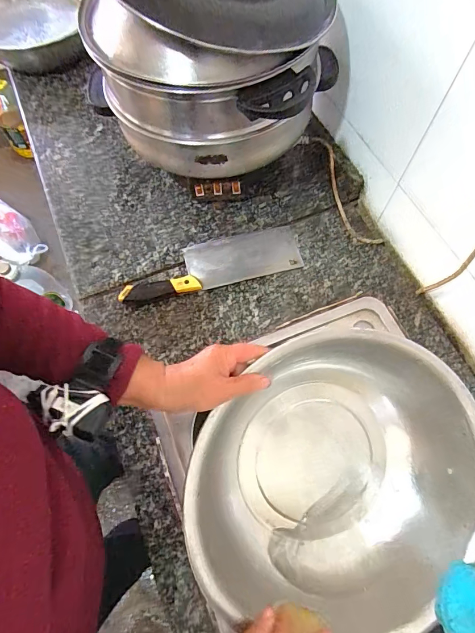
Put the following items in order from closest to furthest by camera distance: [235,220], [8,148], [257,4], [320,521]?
[257,4] < [320,521] < [235,220] < [8,148]

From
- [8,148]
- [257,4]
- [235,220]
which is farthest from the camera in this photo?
[8,148]

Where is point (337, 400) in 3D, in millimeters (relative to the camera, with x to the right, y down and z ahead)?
(151, 127, 554)

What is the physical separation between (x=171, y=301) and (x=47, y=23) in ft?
2.911

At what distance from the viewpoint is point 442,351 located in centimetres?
57.0

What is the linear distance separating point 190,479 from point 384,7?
27.89 inches

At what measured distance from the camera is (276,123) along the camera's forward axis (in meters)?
0.509

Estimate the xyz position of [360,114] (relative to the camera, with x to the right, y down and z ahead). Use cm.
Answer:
(21.9, -35.9, 65.5)

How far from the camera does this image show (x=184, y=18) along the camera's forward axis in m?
0.474

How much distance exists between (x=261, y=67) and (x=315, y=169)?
281mm

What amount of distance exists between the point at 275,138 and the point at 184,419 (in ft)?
1.457

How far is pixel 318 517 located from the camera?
1.768ft

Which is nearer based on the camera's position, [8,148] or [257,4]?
[257,4]

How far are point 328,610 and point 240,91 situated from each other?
0.676m

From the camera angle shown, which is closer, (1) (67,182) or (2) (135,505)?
(2) (135,505)

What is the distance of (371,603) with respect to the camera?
492 mm

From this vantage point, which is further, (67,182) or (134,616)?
(134,616)

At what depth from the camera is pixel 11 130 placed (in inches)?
67.99

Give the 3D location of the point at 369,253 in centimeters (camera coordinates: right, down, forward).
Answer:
(23.1, -11.0, 64.3)

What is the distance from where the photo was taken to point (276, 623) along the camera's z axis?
404 mm

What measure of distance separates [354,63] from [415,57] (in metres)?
0.093

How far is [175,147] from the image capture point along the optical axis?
0.526 m

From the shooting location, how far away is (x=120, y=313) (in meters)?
0.594
